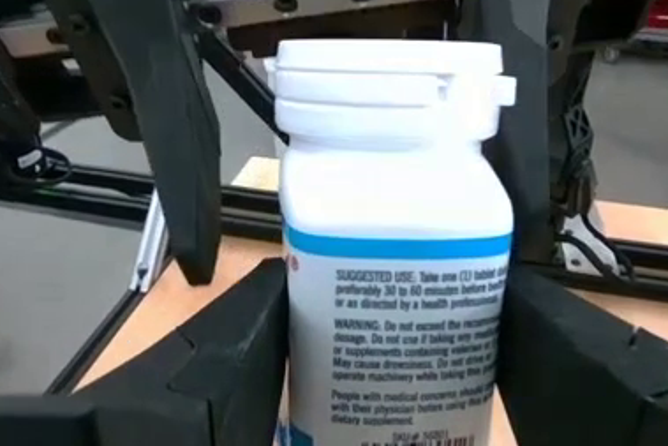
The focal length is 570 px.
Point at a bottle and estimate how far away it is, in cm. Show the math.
Location: (397, 207)
Endpoints: (288, 267), (506, 267)
Size in pixels = 506 - 288 = 218 px
Real size ≈ 3.4 cm
Distance = focal length × real size / size in pixels = 570 × 3.4 / 218 = 8.9 cm
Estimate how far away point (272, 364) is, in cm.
8.6
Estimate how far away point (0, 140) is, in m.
0.639
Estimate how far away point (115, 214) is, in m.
0.649
